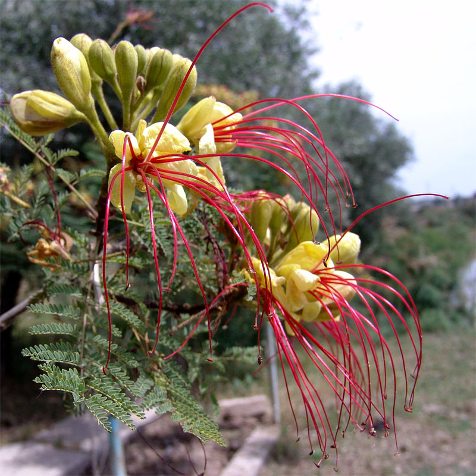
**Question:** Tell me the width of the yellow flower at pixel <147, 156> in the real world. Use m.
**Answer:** 0.033 m

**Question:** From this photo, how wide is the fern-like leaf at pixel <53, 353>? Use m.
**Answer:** 0.006 m

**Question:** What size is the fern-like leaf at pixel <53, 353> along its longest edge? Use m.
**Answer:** 0.019 m

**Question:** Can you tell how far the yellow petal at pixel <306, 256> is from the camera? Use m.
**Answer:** 0.245 m

